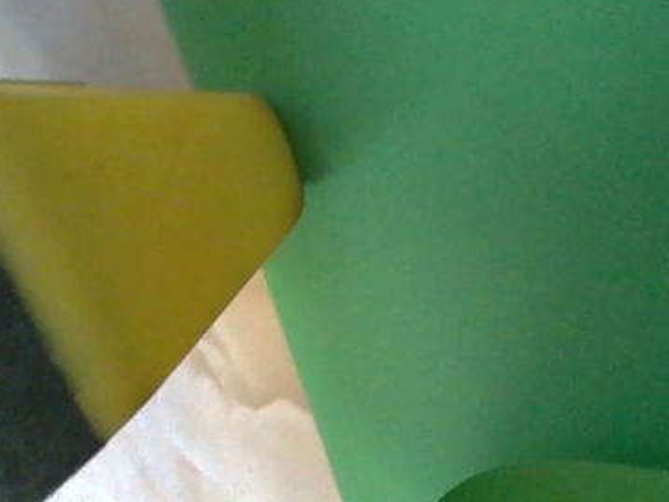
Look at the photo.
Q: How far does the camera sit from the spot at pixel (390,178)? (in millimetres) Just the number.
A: 89
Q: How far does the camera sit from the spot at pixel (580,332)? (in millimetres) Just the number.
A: 75
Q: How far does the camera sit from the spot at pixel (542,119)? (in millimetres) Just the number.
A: 71
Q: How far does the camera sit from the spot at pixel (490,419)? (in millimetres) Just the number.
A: 90
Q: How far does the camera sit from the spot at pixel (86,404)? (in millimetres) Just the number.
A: 73
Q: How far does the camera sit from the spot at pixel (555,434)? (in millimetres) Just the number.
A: 82
